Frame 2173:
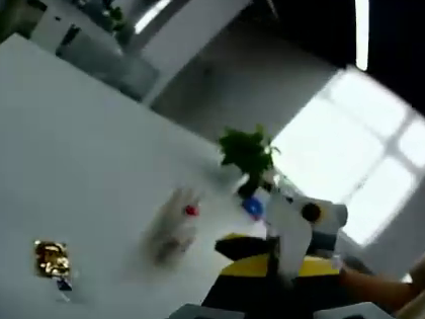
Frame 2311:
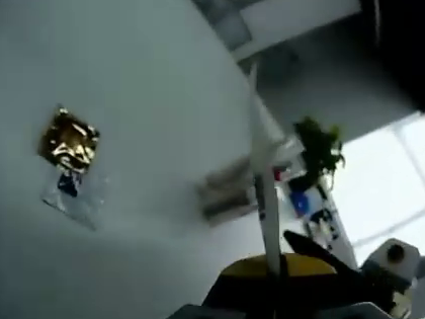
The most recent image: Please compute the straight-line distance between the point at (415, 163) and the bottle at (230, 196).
Close to 2.52 m.
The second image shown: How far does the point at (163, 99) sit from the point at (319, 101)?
Close to 2.63 m.
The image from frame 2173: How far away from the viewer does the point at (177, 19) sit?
2.27 m.
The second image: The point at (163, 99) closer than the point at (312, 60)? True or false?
True.
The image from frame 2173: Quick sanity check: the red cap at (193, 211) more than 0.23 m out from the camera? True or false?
True.
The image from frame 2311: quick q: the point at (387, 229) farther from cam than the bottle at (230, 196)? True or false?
True.
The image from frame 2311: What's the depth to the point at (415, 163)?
Its depth is about 1.59 m.
